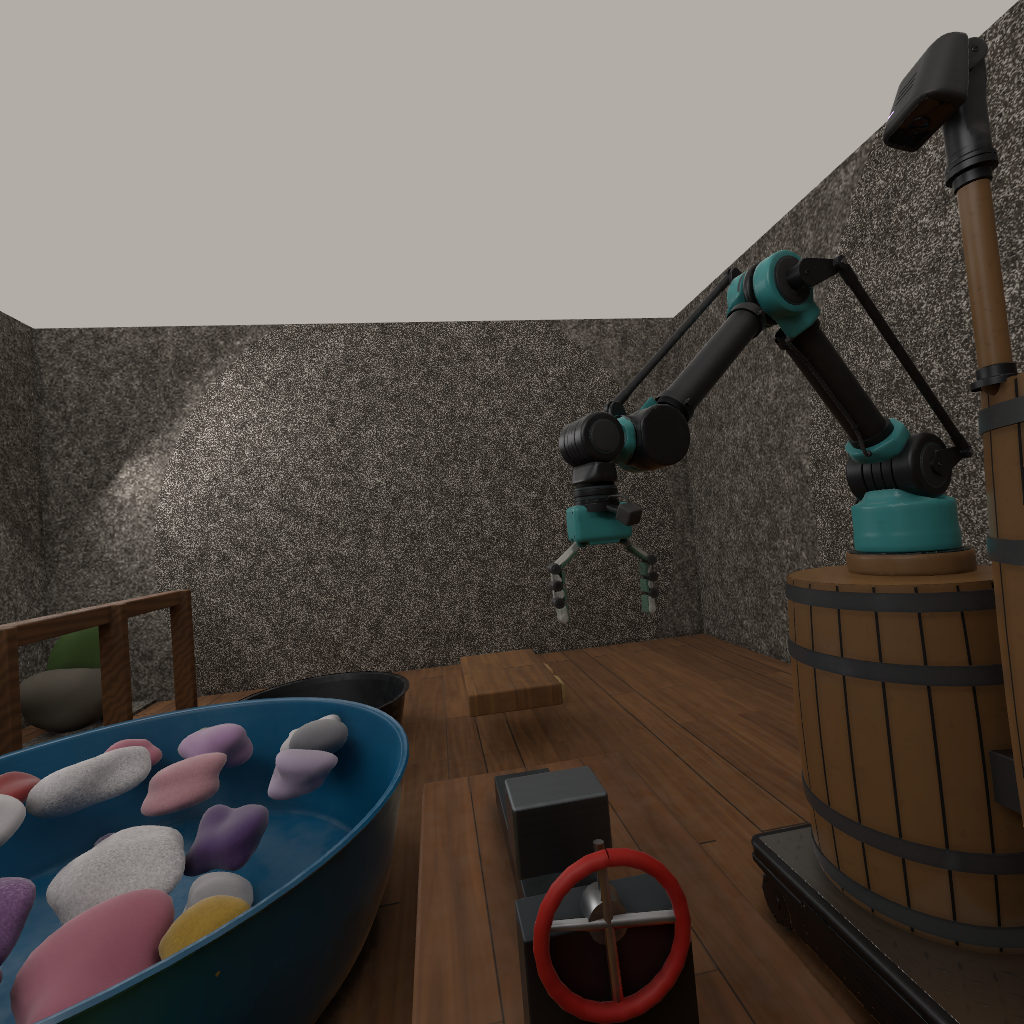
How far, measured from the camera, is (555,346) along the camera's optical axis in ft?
11.991

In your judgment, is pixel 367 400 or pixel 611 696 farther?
pixel 367 400

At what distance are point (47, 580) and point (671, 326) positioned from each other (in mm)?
4530

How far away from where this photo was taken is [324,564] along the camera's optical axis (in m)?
3.331

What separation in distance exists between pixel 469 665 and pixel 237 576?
1907 mm

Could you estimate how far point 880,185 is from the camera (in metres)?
2.062

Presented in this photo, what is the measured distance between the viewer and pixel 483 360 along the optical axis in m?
3.567

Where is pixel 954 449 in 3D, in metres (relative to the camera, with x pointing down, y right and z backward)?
(-0.118, 0.838, -0.945)

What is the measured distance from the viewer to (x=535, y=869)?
691mm

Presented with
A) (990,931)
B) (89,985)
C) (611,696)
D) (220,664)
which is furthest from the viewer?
(220,664)

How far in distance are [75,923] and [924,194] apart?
3096 millimetres

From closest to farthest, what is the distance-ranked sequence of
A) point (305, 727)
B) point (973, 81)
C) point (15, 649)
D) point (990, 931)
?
1. point (973, 81)
2. point (990, 931)
3. point (305, 727)
4. point (15, 649)

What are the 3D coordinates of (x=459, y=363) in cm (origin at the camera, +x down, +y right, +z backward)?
(-105.3, -37.2, -353.9)

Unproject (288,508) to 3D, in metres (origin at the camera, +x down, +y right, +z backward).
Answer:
(-0.023, -1.483, -3.314)

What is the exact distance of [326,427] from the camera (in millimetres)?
3377

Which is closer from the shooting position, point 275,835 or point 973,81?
point 973,81

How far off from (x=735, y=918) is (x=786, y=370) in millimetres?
2636

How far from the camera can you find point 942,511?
907 mm

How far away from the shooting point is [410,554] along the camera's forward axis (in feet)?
11.222

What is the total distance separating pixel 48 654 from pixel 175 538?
983 mm

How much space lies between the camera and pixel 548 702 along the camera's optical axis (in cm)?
185.7

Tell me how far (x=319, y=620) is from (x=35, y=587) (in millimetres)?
1631
